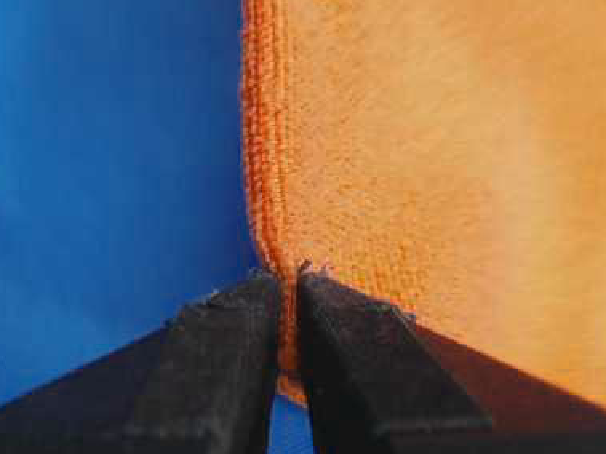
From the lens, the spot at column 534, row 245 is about 10 in away.
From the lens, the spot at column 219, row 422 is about 4 in away.
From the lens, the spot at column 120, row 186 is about 11 in away.
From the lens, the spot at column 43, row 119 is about 11 in away.
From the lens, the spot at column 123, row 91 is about 11 in away.
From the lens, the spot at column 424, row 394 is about 4 in away.
